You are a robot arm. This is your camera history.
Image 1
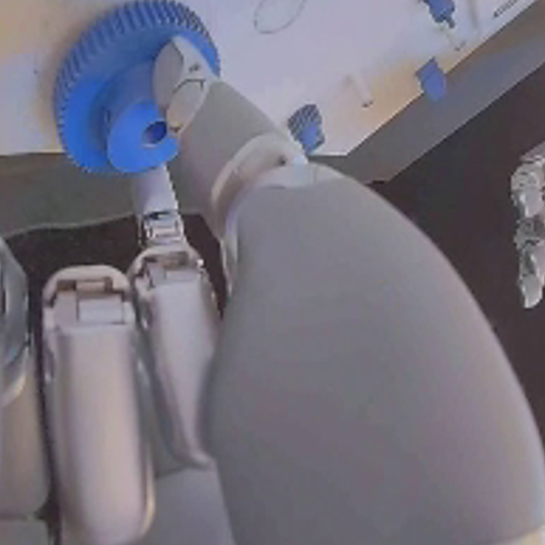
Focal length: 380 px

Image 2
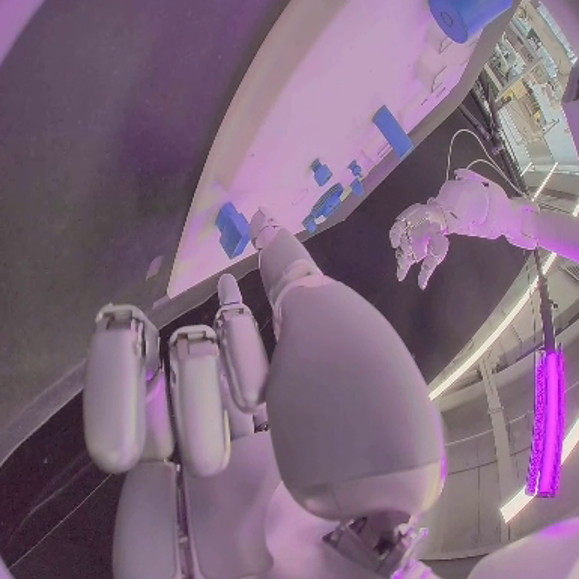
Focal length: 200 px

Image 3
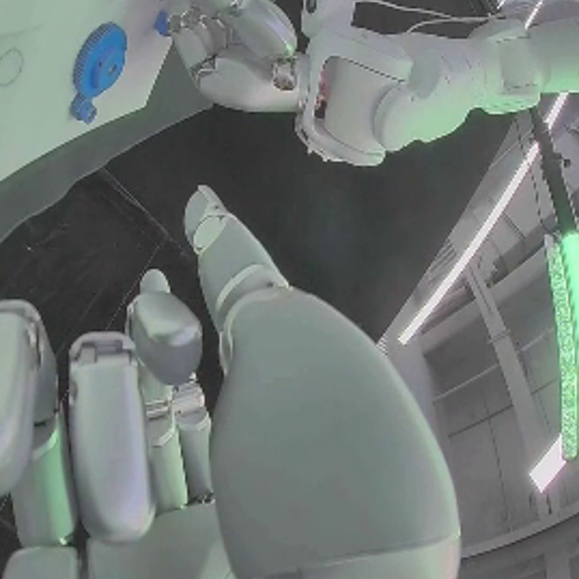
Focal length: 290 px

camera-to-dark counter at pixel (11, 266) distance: 0.47m.
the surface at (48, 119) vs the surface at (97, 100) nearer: The surface at (48, 119).
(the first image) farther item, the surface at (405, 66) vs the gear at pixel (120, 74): The surface at (405, 66).
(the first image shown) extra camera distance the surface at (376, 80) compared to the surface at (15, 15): 0.18m.
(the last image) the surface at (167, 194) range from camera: 0.89m.
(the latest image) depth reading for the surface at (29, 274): 0.51m.
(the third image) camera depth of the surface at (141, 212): 0.81m.
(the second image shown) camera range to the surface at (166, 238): 0.11m.
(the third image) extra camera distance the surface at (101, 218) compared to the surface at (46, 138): 0.49m.
